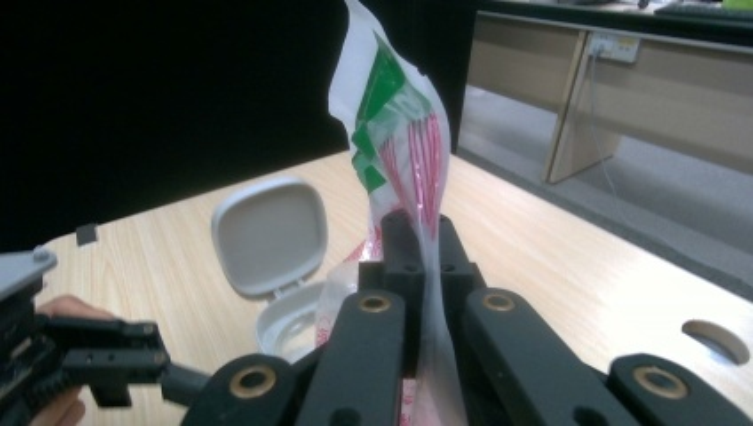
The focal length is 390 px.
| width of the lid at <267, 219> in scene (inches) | 3 |
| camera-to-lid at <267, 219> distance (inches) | 10 |
